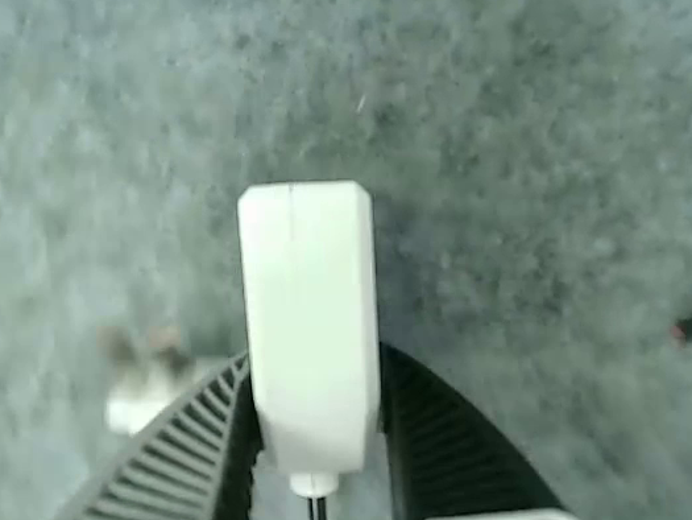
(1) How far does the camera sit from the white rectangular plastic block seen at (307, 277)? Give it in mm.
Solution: 94 millimetres.
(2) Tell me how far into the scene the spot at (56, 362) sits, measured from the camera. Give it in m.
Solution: 0.121 metres.
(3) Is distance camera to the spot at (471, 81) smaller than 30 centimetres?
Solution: Yes.
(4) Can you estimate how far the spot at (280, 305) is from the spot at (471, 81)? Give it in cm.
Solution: 5.3 centimetres.
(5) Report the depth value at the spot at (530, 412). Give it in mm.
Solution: 124 millimetres.
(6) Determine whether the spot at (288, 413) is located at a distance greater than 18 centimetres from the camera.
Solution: No.
